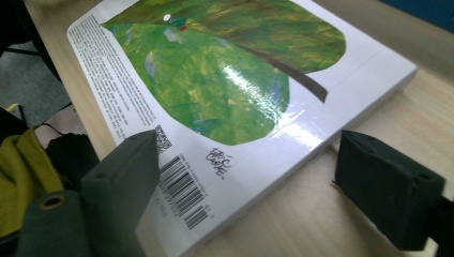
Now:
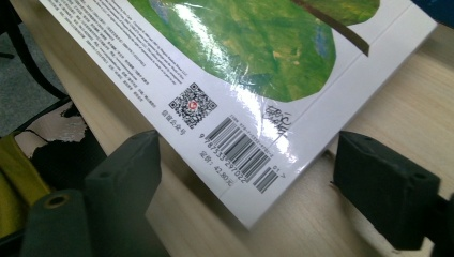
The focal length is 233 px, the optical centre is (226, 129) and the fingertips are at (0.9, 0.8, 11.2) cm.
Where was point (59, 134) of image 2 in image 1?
[71, 127]
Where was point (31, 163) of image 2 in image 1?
[46, 153]
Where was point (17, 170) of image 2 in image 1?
[37, 159]
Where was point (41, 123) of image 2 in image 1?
[57, 118]
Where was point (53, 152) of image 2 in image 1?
[65, 143]
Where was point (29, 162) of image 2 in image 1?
[44, 152]
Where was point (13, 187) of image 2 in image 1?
[32, 173]
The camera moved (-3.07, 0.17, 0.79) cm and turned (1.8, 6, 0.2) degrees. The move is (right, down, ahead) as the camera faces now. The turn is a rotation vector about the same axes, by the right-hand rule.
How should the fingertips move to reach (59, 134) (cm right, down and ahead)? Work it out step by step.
Same point in image 1: (71, 127)
Lens distortion: small
Corrected for the turn = (71, 127) rotated by (-1.8, -6, -0.2) degrees = (33, 135)
Parallax in x = 33 − 59 = -26 px
Pixels from centre = 33 − 226 = -193 px
Depth = (focal length × move right − pixels from centre × move ahead) ÷ parallax = (233 × (-3.07) − (-193) × 0.79) ÷ (-26) = (-715.31 − (-152.47)) ÷ (-26) = -562.84 ÷ (-26) = 21.6 cm
Right of the camera ≈ -15.6 cm
Down from the camera ≈ 0.5 cm
From the fingertips = (right, down, depth) − fingertips = (-15.6, 0.5, 21.6) − (0.9, 0.8, 11.2) = (-16.5, -0.3, 10.4) cm
Would closing now pinch that exact spot? no
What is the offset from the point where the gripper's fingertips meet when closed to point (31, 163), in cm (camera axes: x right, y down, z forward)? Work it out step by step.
Same point in image 1: (46, 153)
Lens distortion: small
Corrected for the turn = (46, 153) rotated by (-1.8, -6, -0.2) degrees = (3, 164)
Parallax in x = 3 − 31 = -28 px
Pixels from centre = 3 − 226 = -223 px
Depth = (focal length × move right − pixels from centre × move ahead) ÷ parallax = (233 × (-3.07) − (-223) × 0.79) ÷ (-28) = (-715.31 − (-176.17)) ÷ (-28) = -539.14 ÷ (-28) = 19.3 cm
Right of the camera ≈ -16.3 cm
Down from the camera ≈ 2.9 cm
From the fingertips = (right, down, depth) − fingertips = (-16.3, 2.9, 19.3) − (0.9, 0.8, 11.2) = (-17.2, 2.1, 8.1) cm
Would closing now pinch that exact spot? no
